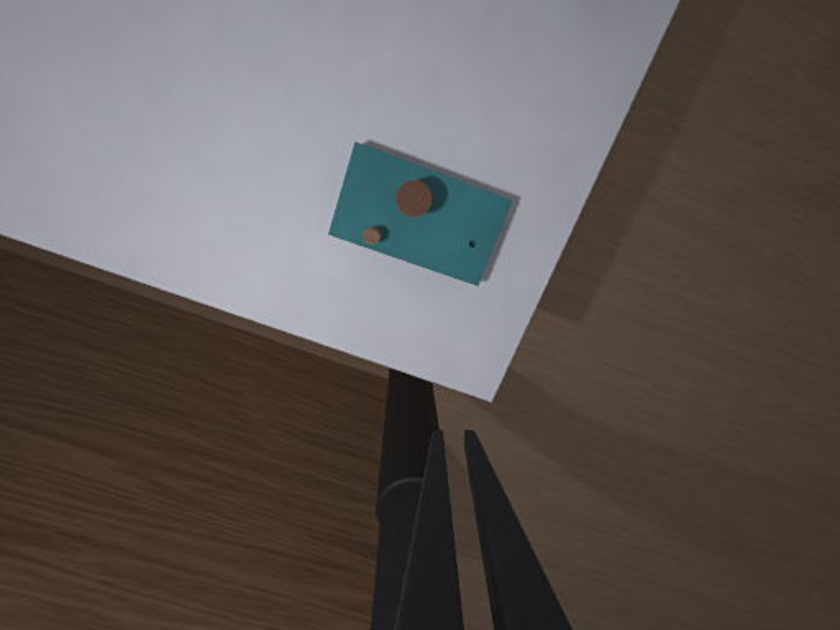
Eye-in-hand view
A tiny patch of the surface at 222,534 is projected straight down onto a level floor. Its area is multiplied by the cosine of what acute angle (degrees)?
90
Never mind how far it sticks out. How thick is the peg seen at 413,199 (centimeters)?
3.1
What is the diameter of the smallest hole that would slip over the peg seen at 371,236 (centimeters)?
1.5
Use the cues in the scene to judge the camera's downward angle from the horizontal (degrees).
75
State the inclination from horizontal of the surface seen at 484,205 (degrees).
0
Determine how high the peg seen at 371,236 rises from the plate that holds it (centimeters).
1.9
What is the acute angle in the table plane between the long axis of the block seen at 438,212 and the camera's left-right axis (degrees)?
19
